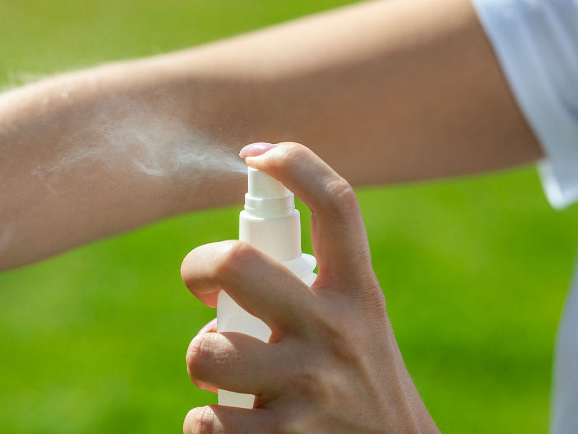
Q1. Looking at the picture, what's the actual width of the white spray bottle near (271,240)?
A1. My estimate is 3.3 cm.

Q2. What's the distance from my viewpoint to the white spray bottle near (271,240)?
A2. About 46.5 cm from the camera.

